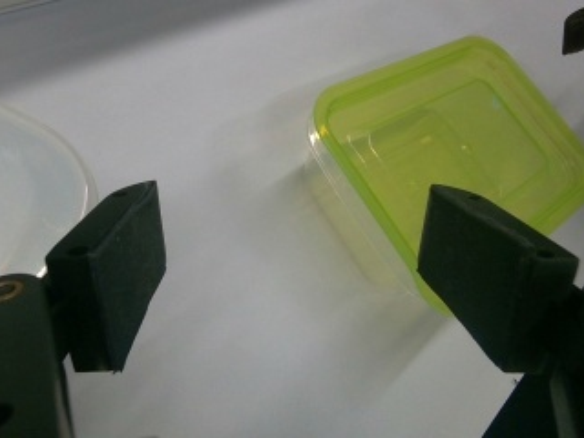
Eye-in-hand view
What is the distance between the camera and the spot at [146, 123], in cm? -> Roughly 19.6 centimeters.
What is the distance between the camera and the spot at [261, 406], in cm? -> Roughly 16.7 centimeters.
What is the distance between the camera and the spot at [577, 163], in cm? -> Roughly 23.6 centimeters.
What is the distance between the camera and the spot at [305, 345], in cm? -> Roughly 18.4 centimeters.
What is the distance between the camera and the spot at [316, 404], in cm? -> Roughly 17.6 centimeters.
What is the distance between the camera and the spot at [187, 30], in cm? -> Roughly 22.7 centimeters.
